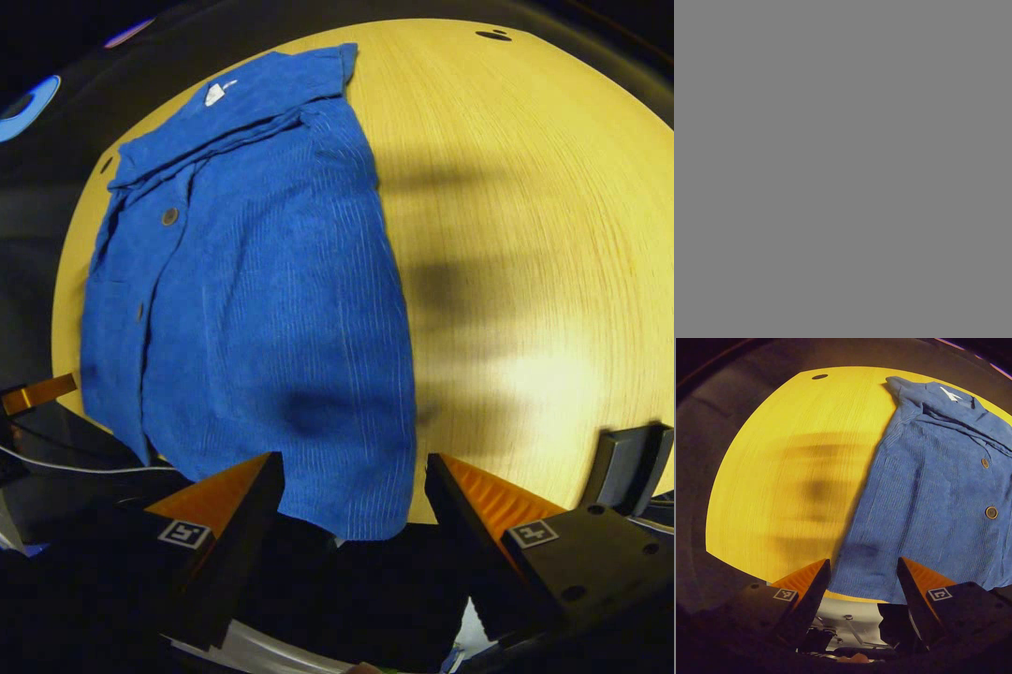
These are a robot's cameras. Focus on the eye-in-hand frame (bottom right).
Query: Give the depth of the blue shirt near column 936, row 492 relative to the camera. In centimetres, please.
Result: 18.5 centimetres
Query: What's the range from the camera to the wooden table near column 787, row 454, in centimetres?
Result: 24.9 centimetres
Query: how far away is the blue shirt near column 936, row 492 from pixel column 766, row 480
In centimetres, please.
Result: 28.8 centimetres
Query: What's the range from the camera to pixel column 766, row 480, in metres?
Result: 0.248 metres
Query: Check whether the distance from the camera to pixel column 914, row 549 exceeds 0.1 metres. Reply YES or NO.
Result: YES
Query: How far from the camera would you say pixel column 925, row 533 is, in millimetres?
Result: 178 millimetres
